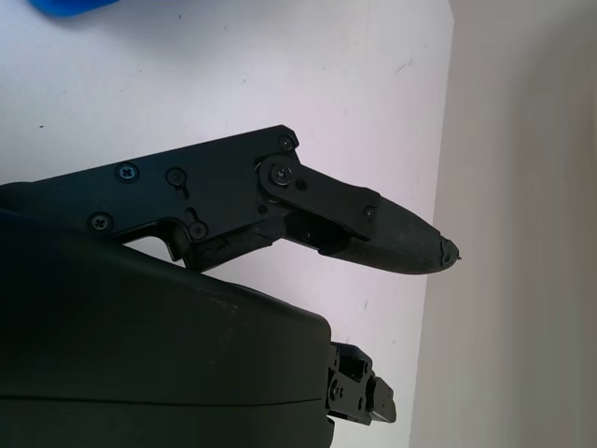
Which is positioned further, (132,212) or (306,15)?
(306,15)

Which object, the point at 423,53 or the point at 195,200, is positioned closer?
the point at 195,200

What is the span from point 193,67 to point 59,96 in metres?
0.078

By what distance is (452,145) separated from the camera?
0.621 m

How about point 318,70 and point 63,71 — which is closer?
point 63,71

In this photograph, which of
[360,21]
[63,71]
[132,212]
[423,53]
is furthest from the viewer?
[423,53]

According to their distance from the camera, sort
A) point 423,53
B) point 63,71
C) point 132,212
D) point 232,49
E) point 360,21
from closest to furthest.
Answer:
point 132,212 → point 63,71 → point 232,49 → point 360,21 → point 423,53

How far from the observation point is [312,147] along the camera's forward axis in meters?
0.310

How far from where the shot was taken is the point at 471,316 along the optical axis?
537 mm

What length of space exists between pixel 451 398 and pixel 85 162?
1.815ft

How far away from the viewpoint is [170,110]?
200 millimetres

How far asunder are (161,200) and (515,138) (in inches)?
24.73

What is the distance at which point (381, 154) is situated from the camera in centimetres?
42.4

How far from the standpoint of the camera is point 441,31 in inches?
24.23

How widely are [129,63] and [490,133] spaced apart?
571mm

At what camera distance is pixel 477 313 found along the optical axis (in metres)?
0.533

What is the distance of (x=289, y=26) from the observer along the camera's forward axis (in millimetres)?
285

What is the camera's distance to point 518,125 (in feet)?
1.886

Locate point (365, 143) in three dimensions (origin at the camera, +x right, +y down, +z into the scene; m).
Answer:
(0.062, -0.087, 0.389)

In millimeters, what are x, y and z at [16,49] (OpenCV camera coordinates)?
(-115, -70, 144)

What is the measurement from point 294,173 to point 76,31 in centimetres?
14.6

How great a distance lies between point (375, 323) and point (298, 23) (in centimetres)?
31.7

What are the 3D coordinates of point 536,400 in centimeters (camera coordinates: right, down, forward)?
(30.2, 23.1, 47.6)
